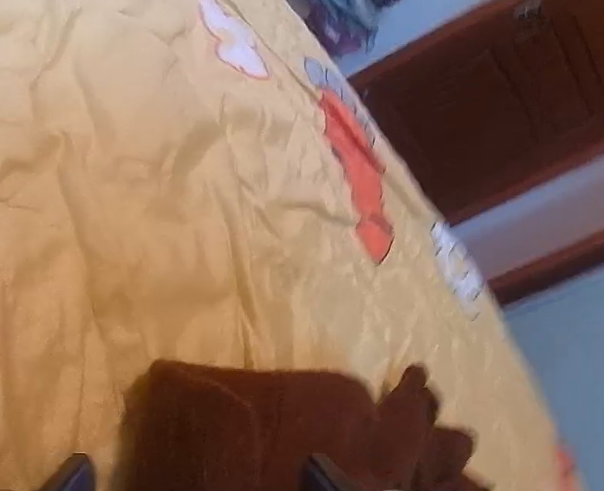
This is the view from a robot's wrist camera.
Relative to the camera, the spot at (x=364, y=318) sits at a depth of 0.323 m.
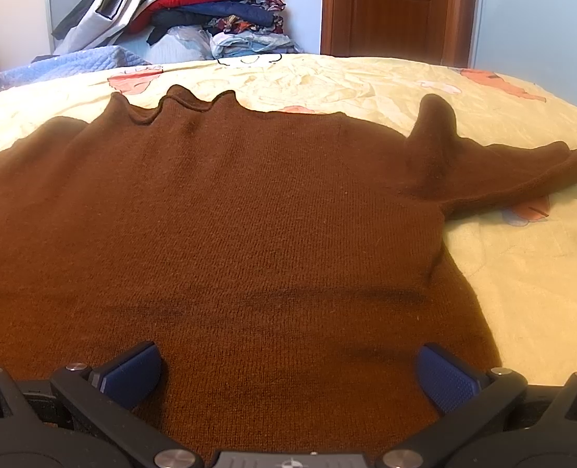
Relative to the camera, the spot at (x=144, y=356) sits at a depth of 0.118 m.
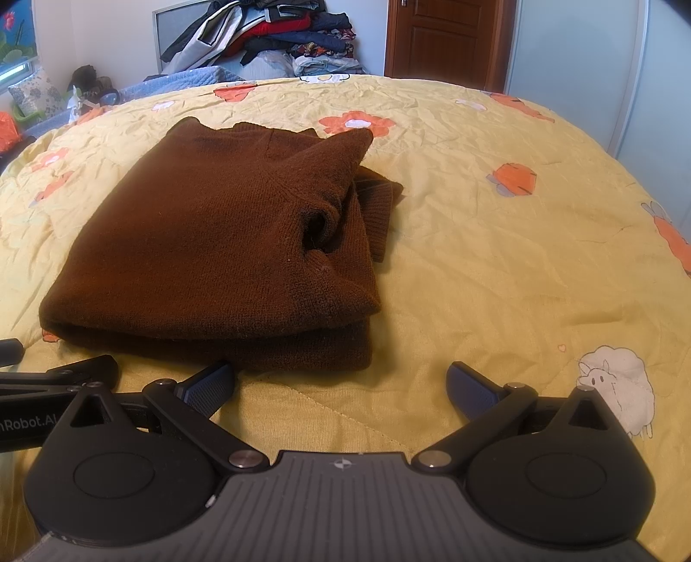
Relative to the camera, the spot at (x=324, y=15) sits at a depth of 1.472 m.
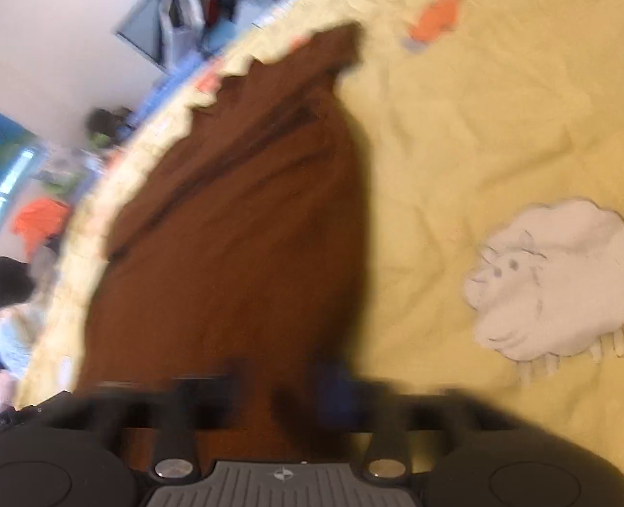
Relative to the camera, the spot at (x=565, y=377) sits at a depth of 0.093 m.
